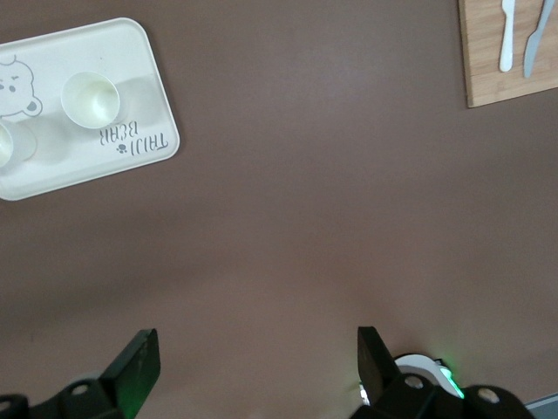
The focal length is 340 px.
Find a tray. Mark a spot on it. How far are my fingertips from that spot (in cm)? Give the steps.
Where the fingertips would meet: pixel (258, 333), depth: about 16.4 cm
Tray: pixel (131, 54), depth: about 53.0 cm
Forward = object depth - fingertip depth = 53.0 - 16.4 = 36.6 cm
Right of the fingertips: about -22.7 cm
Down from the fingertips: about -30.7 cm
Total distance = sqrt(forward^2 + right^2 + down^2) = sqrt(36.6^2 + (-22.7)^2 + (-30.7)^2) = 52.9 cm
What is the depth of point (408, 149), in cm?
63.0
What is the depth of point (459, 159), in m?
0.648
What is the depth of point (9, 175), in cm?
54.1
